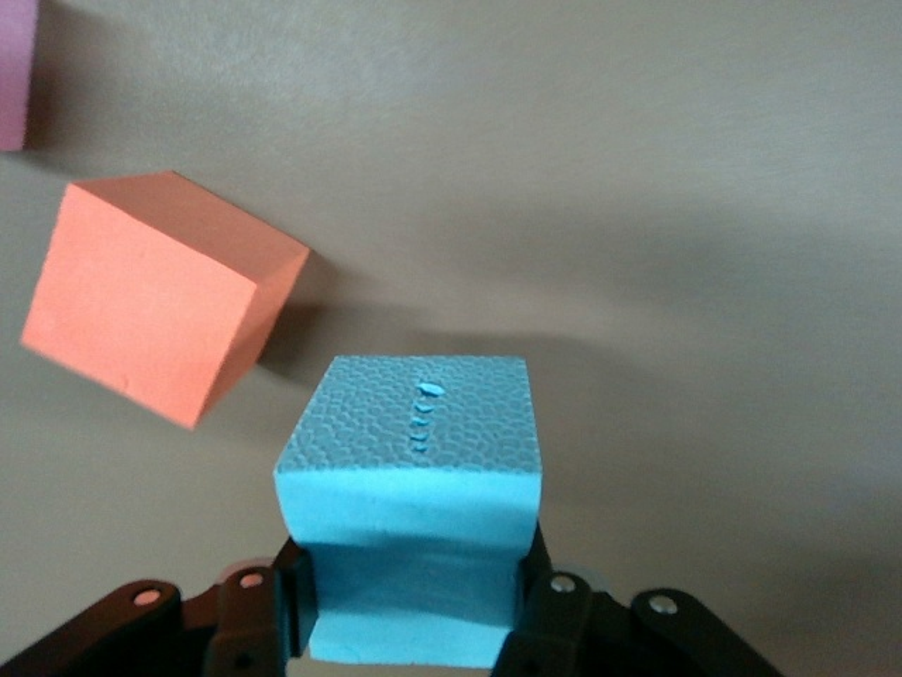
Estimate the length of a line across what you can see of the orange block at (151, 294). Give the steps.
Actual span ≈ 8.2 cm
Opposite edges: (105, 386), (205, 190)
Span in pixels = √((205 − 105)² + (386 − 190)²) = 220 px
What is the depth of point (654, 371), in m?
0.239
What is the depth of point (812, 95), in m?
0.199
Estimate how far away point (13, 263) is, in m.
0.232
